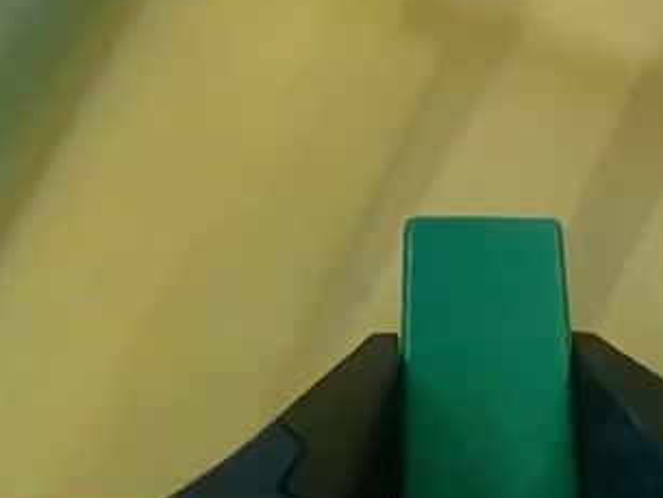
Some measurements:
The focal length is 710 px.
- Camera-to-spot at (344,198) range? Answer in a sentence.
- Seen from the camera, the spot at (344,198) lies at a depth of 0.155 meters.
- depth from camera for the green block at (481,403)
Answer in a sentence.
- Relative to the camera, the green block at (481,403) sits at a depth of 0.088 meters.
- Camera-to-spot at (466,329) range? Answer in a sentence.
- The distance between the lens and the spot at (466,329) is 0.092 meters.
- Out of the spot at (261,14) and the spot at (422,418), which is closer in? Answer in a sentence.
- Of the two, the spot at (261,14) and the spot at (422,418), the one nearest the camera is the spot at (422,418).
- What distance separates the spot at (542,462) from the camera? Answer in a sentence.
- From the viewpoint of this photo, the spot at (542,462) is 0.084 meters away.
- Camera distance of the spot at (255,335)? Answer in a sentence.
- The spot at (255,335) sits 0.155 meters from the camera.
